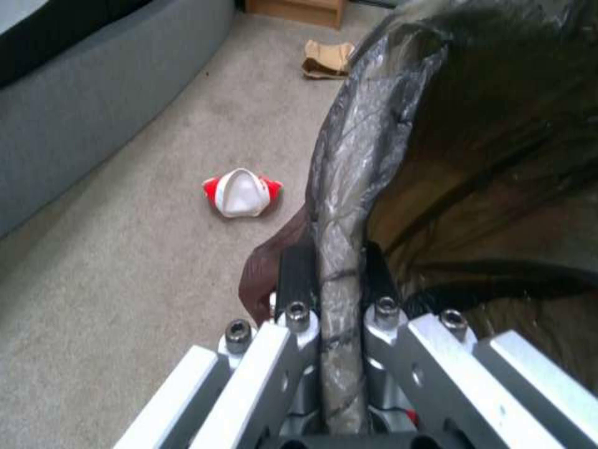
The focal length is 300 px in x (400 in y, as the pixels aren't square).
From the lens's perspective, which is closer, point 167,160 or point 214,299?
point 214,299

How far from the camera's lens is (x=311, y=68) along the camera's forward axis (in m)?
0.993

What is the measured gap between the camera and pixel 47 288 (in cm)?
48.4

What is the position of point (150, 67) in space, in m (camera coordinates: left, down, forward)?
(0.355, -0.288, 0.726)

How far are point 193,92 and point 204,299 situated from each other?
21.32 inches

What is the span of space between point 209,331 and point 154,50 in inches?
21.46

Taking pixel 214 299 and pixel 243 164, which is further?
pixel 243 164

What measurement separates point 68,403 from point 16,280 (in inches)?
8.07

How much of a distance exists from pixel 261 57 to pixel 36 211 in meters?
0.721

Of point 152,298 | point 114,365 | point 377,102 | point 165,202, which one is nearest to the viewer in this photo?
point 377,102

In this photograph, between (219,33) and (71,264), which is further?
(219,33)

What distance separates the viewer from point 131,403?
406 millimetres

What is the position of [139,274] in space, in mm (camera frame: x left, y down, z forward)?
(270, 59, 516)

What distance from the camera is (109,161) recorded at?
2.192 ft

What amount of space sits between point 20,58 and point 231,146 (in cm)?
38.3

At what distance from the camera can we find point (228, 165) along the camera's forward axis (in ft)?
2.296

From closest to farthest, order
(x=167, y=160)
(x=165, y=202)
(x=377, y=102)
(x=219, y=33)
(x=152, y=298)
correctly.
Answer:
(x=377, y=102)
(x=152, y=298)
(x=165, y=202)
(x=167, y=160)
(x=219, y=33)

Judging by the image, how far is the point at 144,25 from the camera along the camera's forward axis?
0.677 metres

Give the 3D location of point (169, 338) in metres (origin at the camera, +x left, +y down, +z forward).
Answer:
(0.194, 0.124, 0.460)

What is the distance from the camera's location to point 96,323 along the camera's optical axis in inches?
18.15

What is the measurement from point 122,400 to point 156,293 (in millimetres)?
130

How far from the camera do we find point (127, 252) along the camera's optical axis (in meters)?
0.538

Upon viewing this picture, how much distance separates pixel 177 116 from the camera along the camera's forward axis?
79.2 cm
